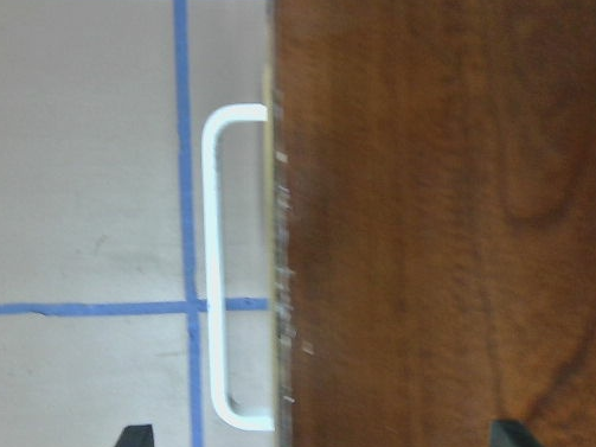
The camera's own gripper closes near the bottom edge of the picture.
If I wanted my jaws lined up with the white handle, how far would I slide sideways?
Estimate: 39 millimeters left.
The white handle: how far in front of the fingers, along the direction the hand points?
286 millimeters more.
